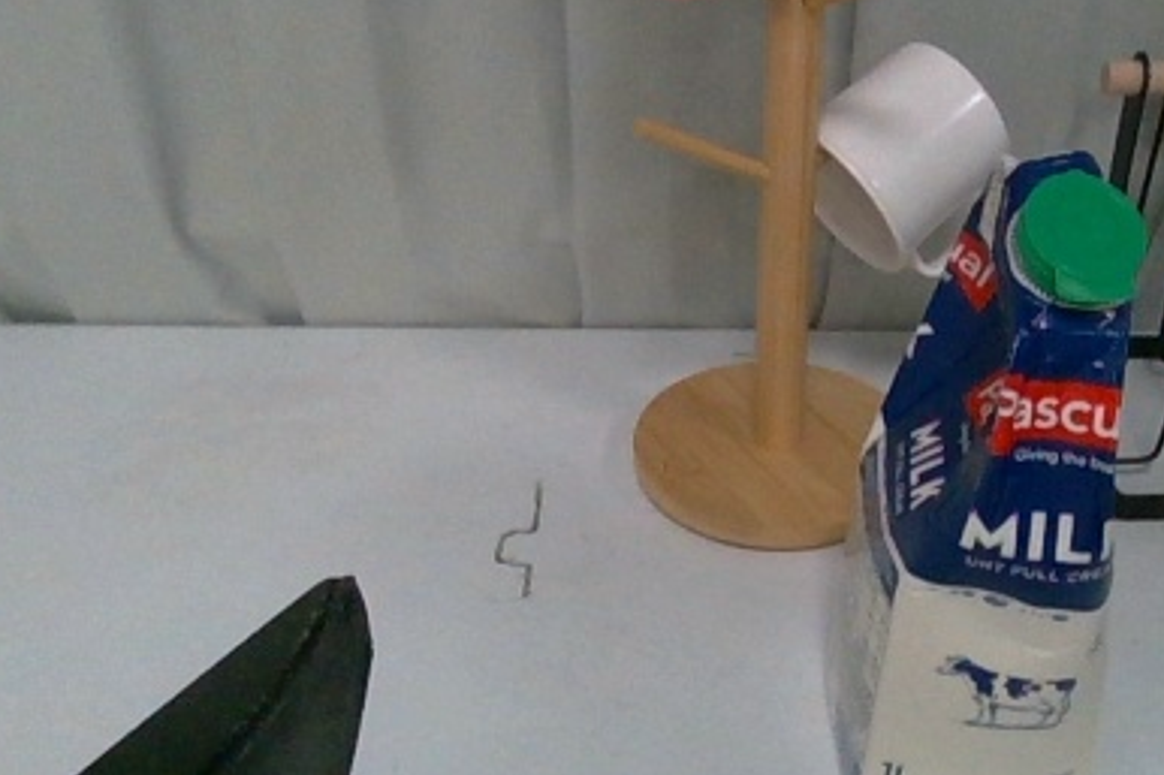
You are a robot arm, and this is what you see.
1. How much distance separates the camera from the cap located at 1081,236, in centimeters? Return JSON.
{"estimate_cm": 28.2}
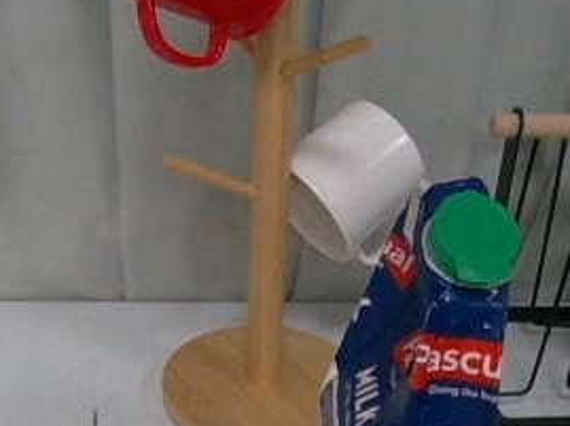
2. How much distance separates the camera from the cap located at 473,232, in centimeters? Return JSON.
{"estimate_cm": 28.3}
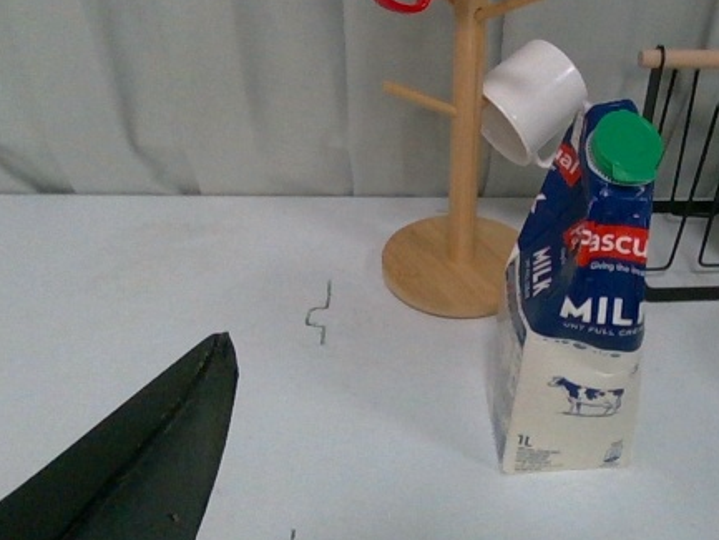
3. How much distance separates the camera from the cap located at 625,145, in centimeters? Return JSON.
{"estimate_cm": 28.3}
